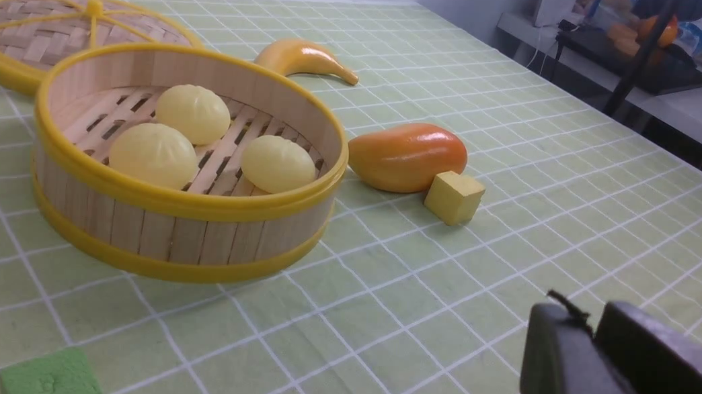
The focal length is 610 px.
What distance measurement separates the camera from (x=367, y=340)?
1.301 feet

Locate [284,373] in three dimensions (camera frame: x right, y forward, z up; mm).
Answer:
(-39, 354, -103)

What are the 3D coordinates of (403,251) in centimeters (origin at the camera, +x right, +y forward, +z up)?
(4.3, 49.1, -4.4)

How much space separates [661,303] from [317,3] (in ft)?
2.310

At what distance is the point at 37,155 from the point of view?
39.1 cm

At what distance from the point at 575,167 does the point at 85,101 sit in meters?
0.553

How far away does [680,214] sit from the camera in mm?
722

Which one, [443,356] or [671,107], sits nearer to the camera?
[443,356]

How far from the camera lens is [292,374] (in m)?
0.355

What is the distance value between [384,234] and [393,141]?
89mm

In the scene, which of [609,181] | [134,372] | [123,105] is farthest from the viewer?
[609,181]

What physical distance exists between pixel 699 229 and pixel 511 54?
87.4cm

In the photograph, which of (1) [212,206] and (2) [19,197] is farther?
(2) [19,197]

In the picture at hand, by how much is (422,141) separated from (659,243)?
29.3 centimetres

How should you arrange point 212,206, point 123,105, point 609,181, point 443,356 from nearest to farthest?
point 212,206 → point 443,356 → point 123,105 → point 609,181

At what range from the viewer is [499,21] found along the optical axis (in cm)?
143.7

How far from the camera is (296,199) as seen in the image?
393 millimetres

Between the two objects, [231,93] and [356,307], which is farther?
[231,93]

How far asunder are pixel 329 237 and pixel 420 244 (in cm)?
8.1

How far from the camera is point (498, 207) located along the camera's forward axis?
601mm

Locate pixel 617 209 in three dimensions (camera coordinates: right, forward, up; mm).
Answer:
(297, 680, -13)

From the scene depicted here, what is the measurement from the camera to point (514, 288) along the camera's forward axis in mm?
492

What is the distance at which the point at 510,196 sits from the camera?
2.058ft
